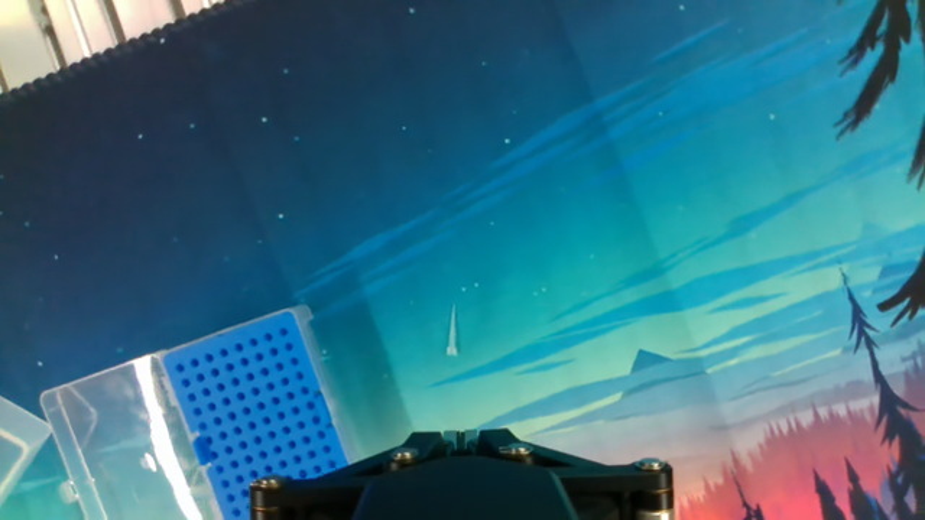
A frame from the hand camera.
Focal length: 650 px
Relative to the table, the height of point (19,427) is 20 mm.
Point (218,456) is 32 mm above the table.
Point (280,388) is 34 mm above the table.
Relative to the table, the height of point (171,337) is 0 mm.
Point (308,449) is 33 mm above the table.
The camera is 403 mm above the table.
